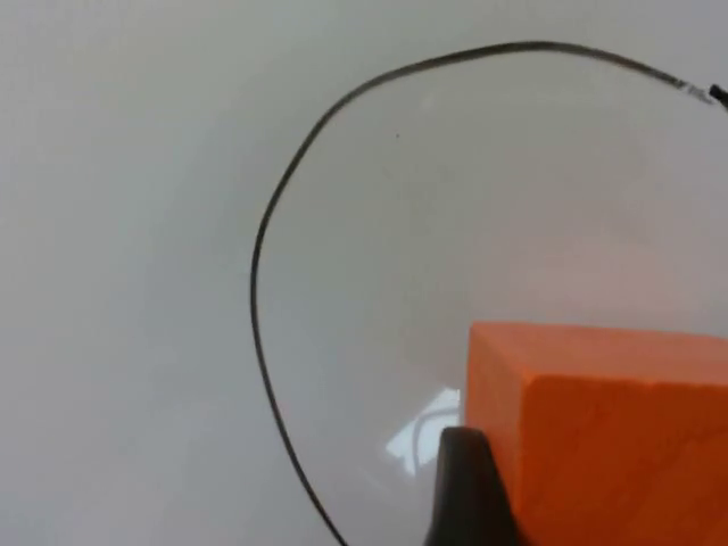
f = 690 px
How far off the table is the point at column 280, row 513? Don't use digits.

Zero centimetres.

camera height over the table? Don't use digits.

Fifteen centimetres.

